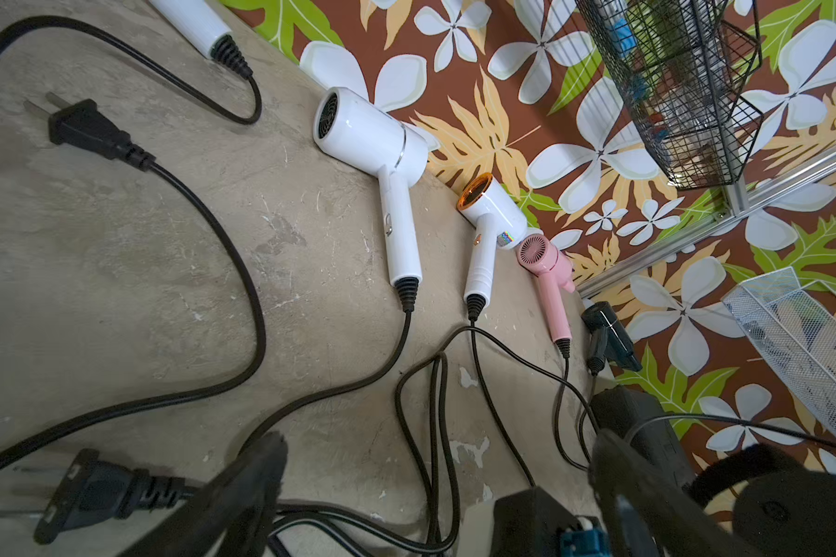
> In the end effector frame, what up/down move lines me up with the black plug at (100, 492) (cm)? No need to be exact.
Down by 4 centimeters.
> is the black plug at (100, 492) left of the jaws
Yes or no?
Yes.
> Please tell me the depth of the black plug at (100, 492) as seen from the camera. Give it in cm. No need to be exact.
12 centimeters.
